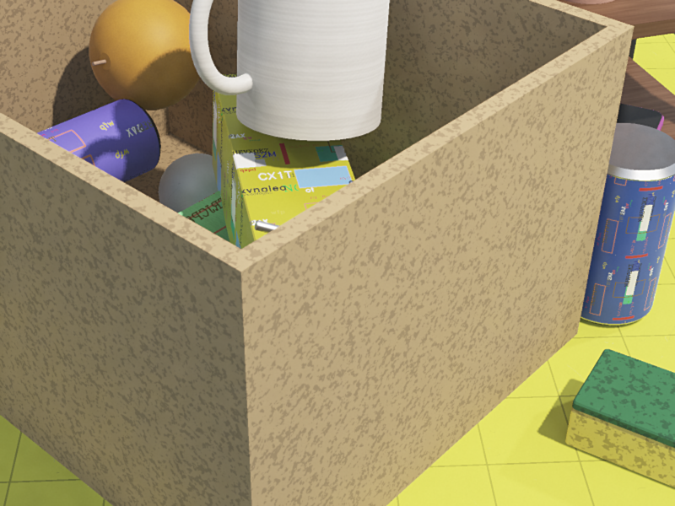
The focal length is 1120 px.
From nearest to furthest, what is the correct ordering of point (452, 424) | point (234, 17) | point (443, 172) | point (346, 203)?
1. point (346, 203)
2. point (443, 172)
3. point (452, 424)
4. point (234, 17)

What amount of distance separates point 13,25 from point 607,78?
1.349ft

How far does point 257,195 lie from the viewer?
0.636 m

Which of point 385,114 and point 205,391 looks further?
point 385,114

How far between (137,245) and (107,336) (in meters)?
0.075

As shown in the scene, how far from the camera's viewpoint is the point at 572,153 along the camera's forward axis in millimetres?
619

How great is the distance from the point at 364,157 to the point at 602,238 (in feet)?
0.589

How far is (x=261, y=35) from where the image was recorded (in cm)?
61.8

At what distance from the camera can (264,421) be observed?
0.488 meters

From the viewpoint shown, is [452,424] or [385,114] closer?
[452,424]

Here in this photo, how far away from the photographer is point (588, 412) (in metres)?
0.638

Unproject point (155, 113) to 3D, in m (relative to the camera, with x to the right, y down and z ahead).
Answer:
(-0.149, -0.114, 0.918)

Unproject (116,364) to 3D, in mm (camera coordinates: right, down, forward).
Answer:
(-106, 54, 538)

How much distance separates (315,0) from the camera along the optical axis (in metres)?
0.600

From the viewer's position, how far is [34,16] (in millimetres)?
788

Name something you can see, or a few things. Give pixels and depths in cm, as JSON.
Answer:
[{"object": "can", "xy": [631, 226], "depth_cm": 69.7}]

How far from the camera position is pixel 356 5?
0.608 metres

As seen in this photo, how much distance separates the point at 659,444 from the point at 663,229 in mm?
150
